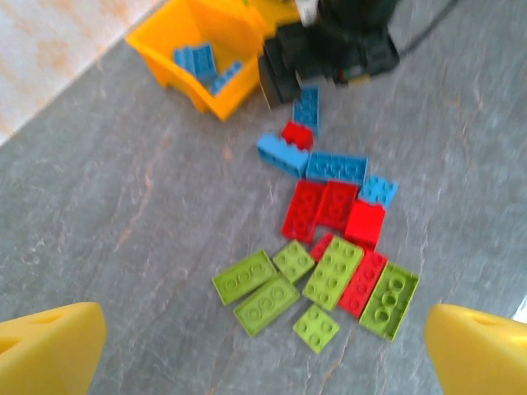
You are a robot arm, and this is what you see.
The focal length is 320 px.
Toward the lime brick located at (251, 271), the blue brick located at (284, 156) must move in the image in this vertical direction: down.
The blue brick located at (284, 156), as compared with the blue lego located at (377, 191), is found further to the left in the image.
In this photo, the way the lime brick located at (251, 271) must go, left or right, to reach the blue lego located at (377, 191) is right.
